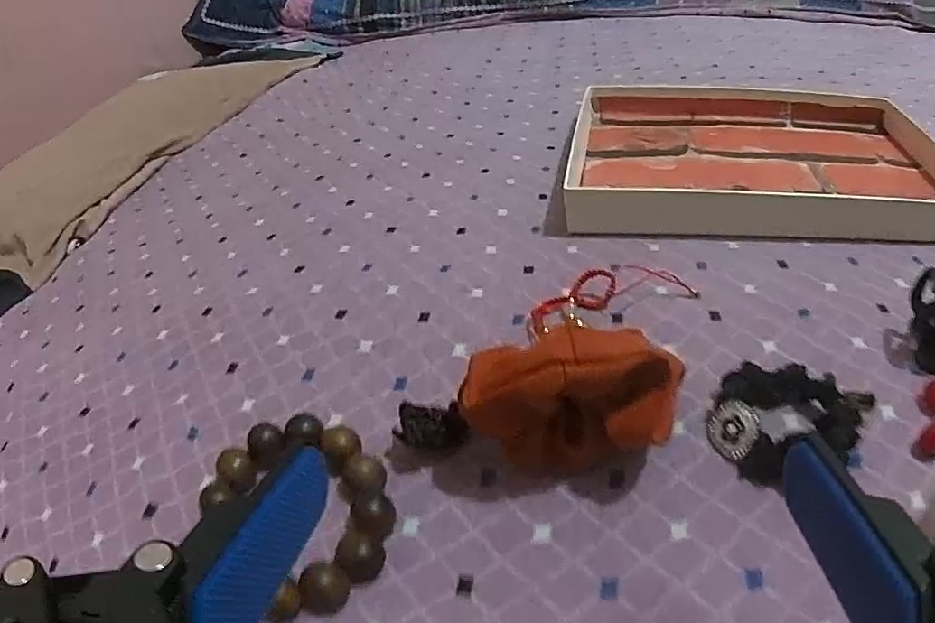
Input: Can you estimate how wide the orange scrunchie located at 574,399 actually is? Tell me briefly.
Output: Just about 8.3 cm.
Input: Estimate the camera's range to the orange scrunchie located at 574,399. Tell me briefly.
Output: Around 20.1 cm.
